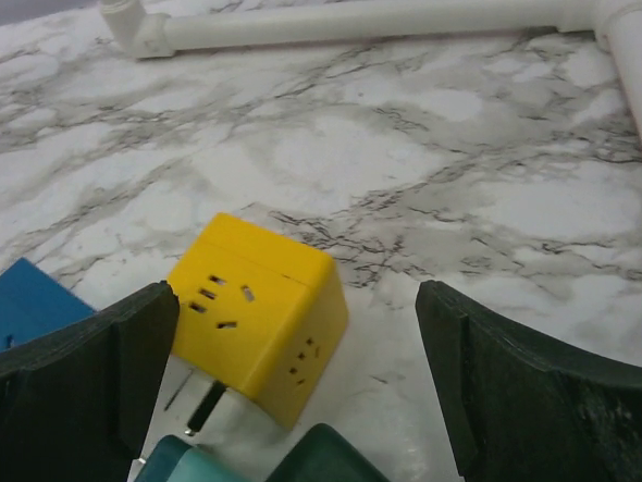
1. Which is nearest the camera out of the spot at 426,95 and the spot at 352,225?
the spot at 352,225
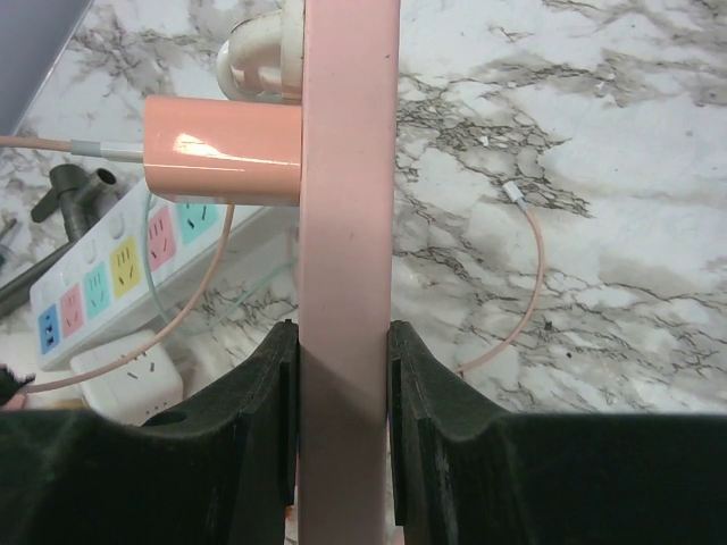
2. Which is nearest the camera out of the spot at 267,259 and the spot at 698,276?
the spot at 698,276
